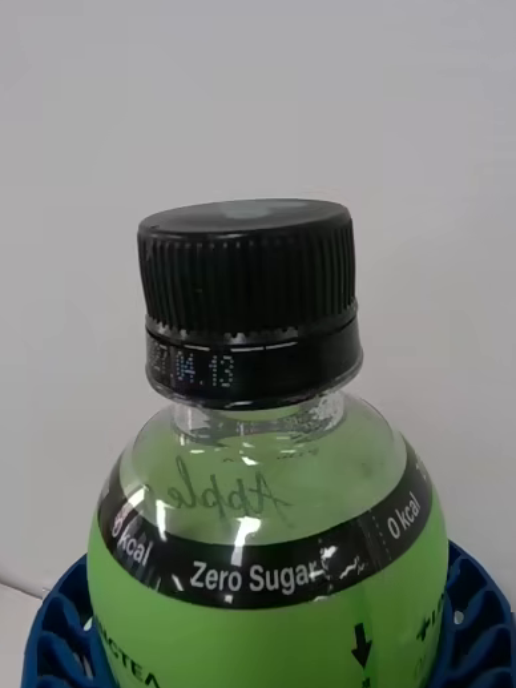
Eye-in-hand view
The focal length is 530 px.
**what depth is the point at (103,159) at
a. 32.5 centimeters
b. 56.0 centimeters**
a. 32.5 centimeters

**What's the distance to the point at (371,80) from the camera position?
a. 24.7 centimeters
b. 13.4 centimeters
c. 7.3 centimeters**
a. 24.7 centimeters

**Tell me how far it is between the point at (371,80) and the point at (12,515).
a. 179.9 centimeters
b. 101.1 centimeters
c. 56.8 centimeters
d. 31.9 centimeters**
c. 56.8 centimeters

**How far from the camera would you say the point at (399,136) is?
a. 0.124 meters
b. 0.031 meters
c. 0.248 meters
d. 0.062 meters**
c. 0.248 meters

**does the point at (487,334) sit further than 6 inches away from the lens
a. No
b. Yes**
b. Yes

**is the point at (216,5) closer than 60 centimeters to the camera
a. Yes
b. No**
a. Yes

